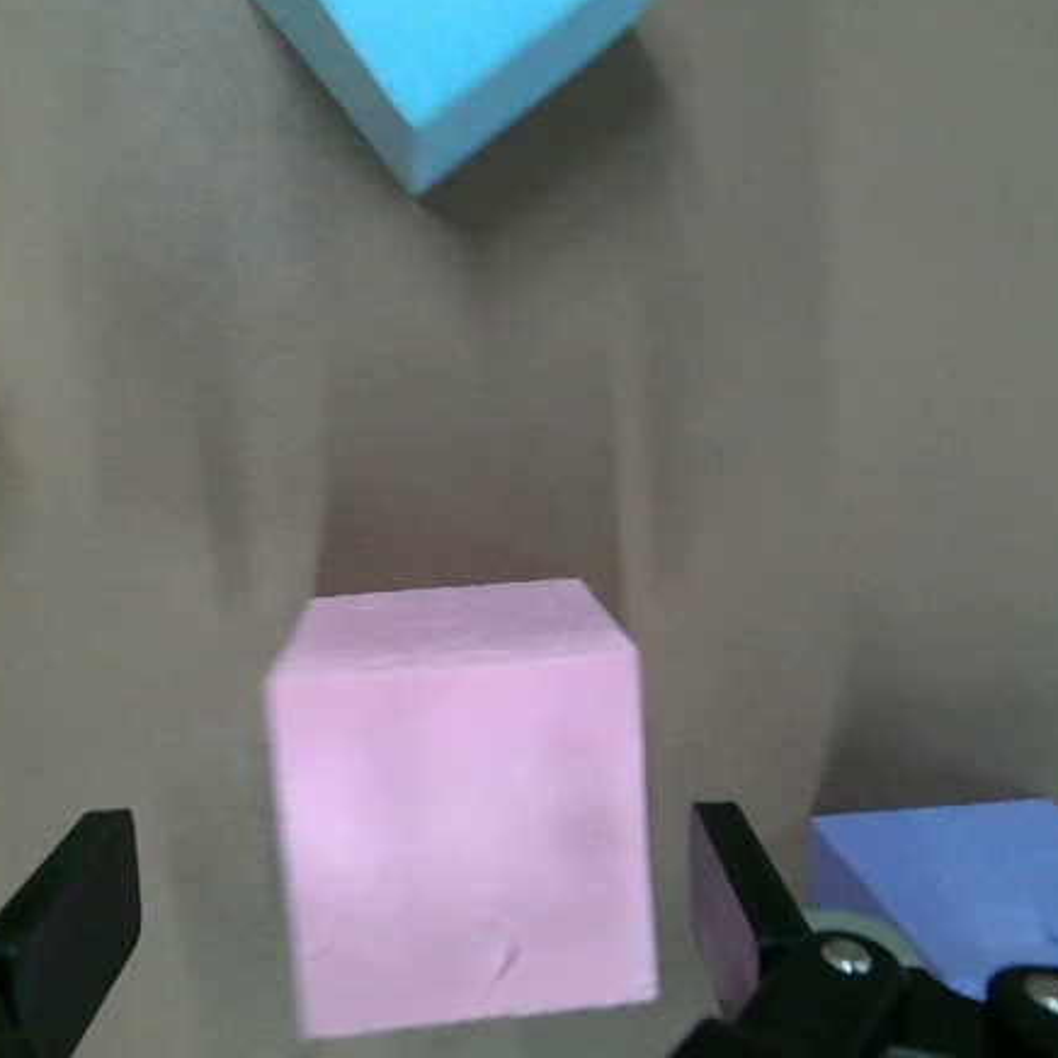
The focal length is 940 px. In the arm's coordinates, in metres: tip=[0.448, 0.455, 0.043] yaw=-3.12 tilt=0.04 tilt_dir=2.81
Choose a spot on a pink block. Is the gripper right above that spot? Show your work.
Pink block: pixel (457, 729)
Spot straight below the gripper: (414, 821)
Error right in the picture ≈ 0.007 m
Error up in the picture ≈ 0.022 m
Picture right, in the arm's axes = (cos(yaw), sin(yaw)) = (cos(-3.12), sin(-3.12)) = (-1.000, -0.022)
Picture up, in the arm's axes = (-sin(yaw), cos(yaw)) = (0.022, -1.000)
Move = error right * picture right + error up * picture up = 0.007 * (-1.000, -0.022) + 0.022 * (0.022, -1.000) = (-0.007, -0.022) m
Goal = tip + move = (0.448, 0.455) + (-0.007, -0.022) = (0.441, 0.433) m
Length of the move = sqrt((-0.007)^2 + (-0.022)^2) = 0.023 m
Lined up (within 0.02 m)? 0.023 >= 0.02, so no
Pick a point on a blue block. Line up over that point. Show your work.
Blue block: pixel (440, 8)
Spot straight below the gripper: (414, 821)
Error right in the picture ≈ 0.007 m
Error up in the picture ≈ 0.132 m
Picture right, in the arm's axes = (cos(yaw), sin(yaw)) = (cos(-3.12), sin(-3.12)) = (-1.000, -0.022)
Picture up, in the arm's axes = (-sin(yaw), cos(yaw)) = (0.022, -1.000)
Move = error right * picture right + error up * picture up = 0.007 * (-1.000, -0.022) + 0.132 * (0.022, -1.000) = (-0.004, -0.132) m
Goal = tip + move = (0.448, 0.455) + (-0.004, -0.132) = (0.444, 0.323) m
Length of the move = sqrt((-0.004)^2 + (-0.132)^2) = 0.132 m
Already lined up (within 0.02 m)? 0.132 >= 0.02, so no
